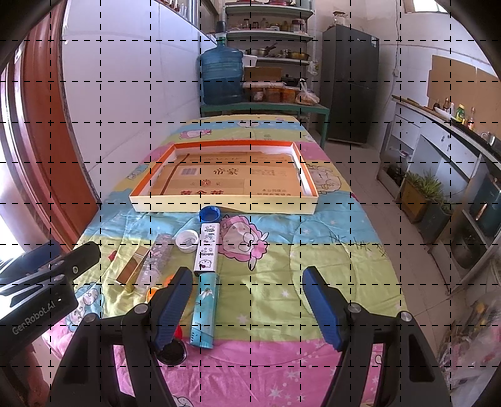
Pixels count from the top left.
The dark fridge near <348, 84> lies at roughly 149.2 centimetres from the camera.
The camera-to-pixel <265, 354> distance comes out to 14.4 centimetres.
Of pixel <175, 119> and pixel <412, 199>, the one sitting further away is pixel <412, 199>.
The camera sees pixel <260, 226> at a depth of 26.5 centimetres.
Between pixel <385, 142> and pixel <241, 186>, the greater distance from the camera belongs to pixel <385, 142>.
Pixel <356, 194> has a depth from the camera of 122.1 centimetres.
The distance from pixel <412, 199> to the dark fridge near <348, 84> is 142.1 centimetres.
